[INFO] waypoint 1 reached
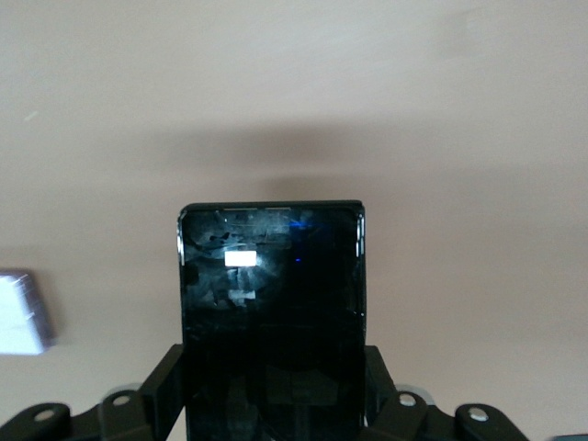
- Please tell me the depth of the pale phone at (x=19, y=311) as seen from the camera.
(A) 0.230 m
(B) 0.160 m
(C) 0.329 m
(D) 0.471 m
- (C) 0.329 m
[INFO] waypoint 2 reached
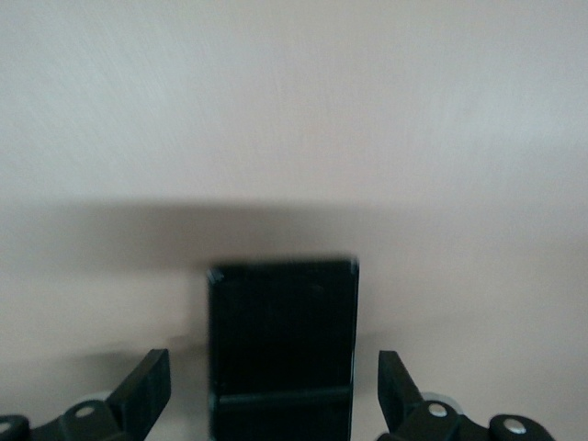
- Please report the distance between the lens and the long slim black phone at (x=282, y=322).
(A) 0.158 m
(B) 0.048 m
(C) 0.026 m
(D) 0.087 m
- (A) 0.158 m
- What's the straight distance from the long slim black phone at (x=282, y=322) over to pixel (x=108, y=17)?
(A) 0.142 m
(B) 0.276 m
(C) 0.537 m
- (A) 0.142 m
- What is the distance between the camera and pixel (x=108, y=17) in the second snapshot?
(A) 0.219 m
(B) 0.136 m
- (B) 0.136 m
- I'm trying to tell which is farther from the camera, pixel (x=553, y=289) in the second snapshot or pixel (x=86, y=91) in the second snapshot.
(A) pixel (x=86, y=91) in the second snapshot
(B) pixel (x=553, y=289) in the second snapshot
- (B) pixel (x=553, y=289) in the second snapshot
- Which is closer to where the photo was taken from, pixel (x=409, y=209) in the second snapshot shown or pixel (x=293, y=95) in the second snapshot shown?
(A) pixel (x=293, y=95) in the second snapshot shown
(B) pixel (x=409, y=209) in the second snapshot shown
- (A) pixel (x=293, y=95) in the second snapshot shown
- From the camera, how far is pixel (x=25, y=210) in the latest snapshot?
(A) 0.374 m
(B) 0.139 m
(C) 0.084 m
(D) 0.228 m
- (B) 0.139 m
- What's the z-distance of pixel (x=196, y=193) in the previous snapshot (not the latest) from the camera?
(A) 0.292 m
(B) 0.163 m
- (A) 0.292 m
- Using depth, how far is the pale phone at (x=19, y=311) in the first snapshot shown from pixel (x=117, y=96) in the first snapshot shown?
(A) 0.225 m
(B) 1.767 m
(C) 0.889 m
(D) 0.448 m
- (A) 0.225 m
